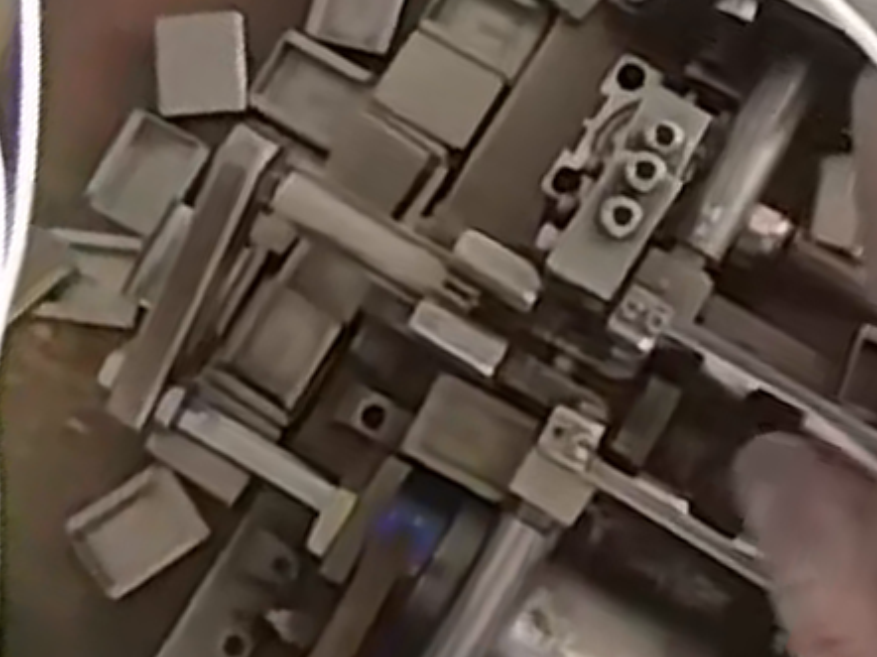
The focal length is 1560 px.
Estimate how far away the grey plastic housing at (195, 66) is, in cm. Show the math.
Opposite edges: (200, 11), (200, 118)
Real span ≈ 3.2 cm
Span in pixels = 118 - 11 = 107 px
Distance = focal length * real span / span in pixels = 1560 * 3.2 / 107 = 46.7 cm
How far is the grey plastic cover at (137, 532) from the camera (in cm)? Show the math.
Opposite edges: (83, 568), (190, 496)
Real span ≈ 3.7 cm
Span in pixels = sqrt((190 - 83)^2 + (568 - 496)^2) = 129 px
Distance = focal length * real span / span in pixels = 1560 * 3.7 / 129 = 44.7 cm
